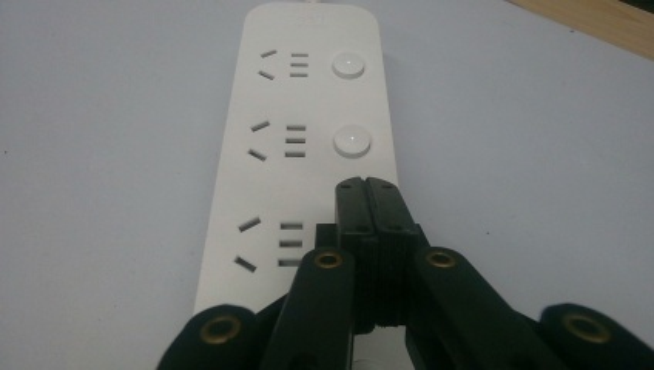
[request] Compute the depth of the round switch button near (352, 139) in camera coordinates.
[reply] 132mm
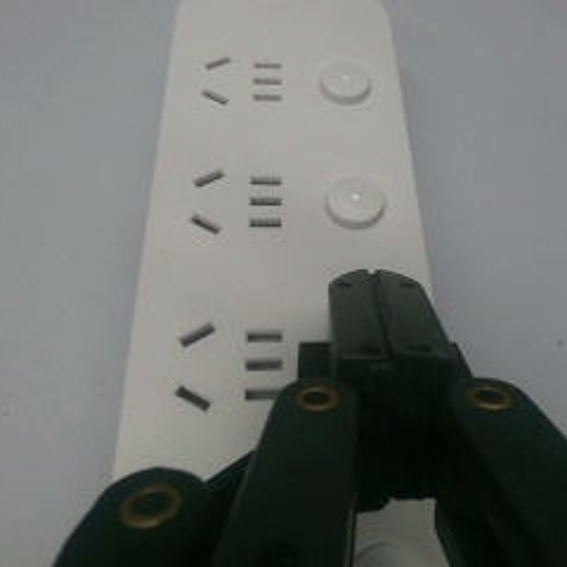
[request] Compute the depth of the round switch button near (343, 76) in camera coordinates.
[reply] 147mm
